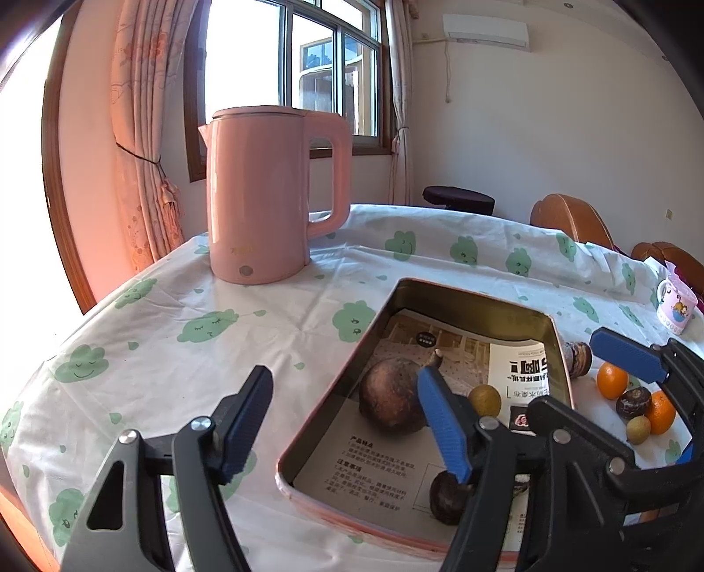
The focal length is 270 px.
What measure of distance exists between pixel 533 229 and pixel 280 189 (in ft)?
1.31

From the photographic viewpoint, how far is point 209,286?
0.31 m

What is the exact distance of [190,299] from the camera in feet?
0.92

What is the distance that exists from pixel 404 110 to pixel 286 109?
2139 millimetres

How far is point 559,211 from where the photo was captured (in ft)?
3.63

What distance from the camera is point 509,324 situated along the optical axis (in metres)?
0.21

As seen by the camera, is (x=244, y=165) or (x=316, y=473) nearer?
(x=316, y=473)

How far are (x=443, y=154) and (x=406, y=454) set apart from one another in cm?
257.2

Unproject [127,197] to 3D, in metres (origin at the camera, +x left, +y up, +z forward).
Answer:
(0.659, 0.314, 0.572)

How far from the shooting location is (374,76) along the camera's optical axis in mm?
1633

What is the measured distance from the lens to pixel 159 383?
17.9 centimetres

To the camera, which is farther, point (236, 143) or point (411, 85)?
point (411, 85)

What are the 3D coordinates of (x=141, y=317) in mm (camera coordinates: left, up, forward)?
(219, -17, 230)

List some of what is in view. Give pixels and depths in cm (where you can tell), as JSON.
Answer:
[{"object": "small dark round root", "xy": [445, 495], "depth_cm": 10.2}, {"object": "pink kettle", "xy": [264, 194], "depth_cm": 27.8}, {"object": "small pale fruit", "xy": [638, 429]}, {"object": "cut root", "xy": [577, 359]}, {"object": "pink tray", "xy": [475, 297], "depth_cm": 21.5}, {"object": "dark fruit", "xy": [634, 403]}]

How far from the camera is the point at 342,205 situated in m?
0.33

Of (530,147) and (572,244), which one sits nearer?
(572,244)

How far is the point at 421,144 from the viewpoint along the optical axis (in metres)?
2.13

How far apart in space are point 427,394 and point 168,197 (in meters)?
0.85
